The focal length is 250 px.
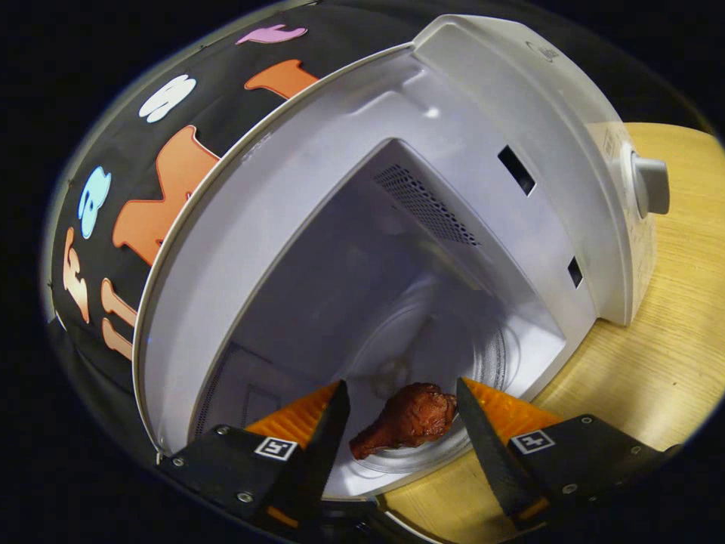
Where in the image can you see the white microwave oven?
[515, 151]

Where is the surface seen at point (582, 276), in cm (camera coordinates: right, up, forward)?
(13.1, -0.2, 10.0)

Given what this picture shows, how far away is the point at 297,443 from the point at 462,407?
9.5cm

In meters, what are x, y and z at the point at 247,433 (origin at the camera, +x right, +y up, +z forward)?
(-0.050, -0.072, 0.068)

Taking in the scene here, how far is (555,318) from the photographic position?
4.10 inches

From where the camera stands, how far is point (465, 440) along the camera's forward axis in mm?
130

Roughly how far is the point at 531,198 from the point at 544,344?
128 millimetres

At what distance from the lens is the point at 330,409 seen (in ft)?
0.34

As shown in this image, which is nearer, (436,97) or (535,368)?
(436,97)

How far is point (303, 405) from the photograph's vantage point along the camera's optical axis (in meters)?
0.11

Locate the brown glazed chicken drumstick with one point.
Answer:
(408, 420)

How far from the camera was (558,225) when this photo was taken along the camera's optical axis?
83mm

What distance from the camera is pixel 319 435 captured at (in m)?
0.08

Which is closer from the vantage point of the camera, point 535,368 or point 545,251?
point 545,251

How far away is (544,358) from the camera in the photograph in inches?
4.89

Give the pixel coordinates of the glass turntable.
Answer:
[439,355]

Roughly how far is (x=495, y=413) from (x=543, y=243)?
9.3cm

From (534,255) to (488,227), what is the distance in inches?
1.28

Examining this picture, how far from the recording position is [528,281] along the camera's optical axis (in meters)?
0.09

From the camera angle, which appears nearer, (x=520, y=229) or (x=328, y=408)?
(x=520, y=229)
